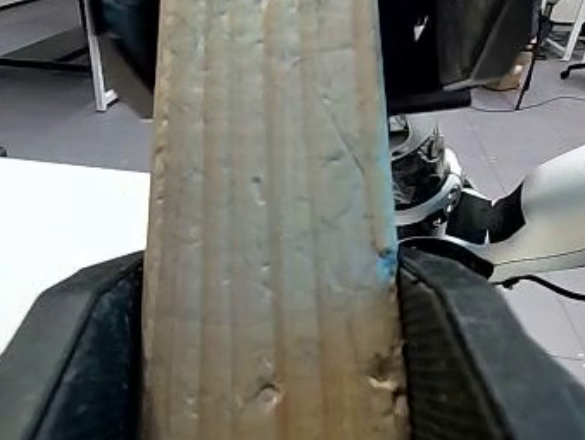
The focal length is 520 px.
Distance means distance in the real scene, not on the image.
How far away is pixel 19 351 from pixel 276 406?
0.036 meters

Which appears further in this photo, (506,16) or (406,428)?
(506,16)

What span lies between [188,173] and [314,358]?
3.5cm

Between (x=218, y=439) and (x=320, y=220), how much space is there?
36 mm

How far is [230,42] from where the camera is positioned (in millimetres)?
92

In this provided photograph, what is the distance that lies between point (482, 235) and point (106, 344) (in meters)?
0.340

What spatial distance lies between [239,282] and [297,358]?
0.048 ft

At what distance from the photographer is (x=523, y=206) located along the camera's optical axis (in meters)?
0.373

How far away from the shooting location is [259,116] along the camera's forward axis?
0.089m

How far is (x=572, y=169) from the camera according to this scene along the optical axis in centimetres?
35.9

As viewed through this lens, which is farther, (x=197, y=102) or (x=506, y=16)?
(x=506, y=16)

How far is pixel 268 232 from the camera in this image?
0.271ft

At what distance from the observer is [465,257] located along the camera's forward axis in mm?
340

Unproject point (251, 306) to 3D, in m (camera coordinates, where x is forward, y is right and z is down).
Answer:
(0.080, -0.006, 0.013)

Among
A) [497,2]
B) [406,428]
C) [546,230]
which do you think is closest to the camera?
[406,428]

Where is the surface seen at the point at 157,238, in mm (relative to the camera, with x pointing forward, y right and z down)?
(83, -22, 3)

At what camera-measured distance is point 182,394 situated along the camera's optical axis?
76mm

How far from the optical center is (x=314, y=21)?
3.68 inches

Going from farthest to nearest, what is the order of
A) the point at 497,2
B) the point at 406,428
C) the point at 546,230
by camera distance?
the point at 546,230
the point at 497,2
the point at 406,428

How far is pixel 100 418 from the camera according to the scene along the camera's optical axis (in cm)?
6.6

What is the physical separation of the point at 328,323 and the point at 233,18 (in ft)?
0.184

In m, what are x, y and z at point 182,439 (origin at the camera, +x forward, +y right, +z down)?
(0.074, -0.016, 0.032)
